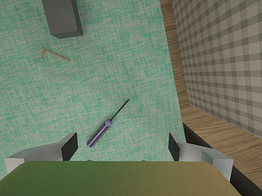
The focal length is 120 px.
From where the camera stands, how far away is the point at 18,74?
24.2 centimetres

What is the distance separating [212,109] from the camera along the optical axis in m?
0.741

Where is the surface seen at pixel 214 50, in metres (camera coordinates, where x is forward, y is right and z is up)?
(0.601, 0.410, 0.231)

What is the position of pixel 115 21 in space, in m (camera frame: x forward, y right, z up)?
(0.230, -0.029, 0.145)

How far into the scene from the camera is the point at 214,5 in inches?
21.02

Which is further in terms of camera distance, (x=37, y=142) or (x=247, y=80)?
(x=247, y=80)

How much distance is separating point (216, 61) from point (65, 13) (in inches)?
26.37

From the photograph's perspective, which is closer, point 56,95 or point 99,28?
point 99,28

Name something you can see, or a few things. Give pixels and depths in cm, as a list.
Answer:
- block (62,18): 20.2 cm
- hex key (53,54): 23.5 cm
- screwdriver (102,130): 25.4 cm

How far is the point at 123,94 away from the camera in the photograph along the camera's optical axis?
25.7 centimetres

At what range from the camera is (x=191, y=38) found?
765mm

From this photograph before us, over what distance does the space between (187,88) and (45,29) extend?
3.218 ft

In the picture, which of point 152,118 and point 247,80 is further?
point 247,80

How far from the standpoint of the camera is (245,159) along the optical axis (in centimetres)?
117.0

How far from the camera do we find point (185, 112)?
105.8 centimetres

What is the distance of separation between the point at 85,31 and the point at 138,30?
101 mm

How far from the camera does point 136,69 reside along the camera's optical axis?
0.815 feet
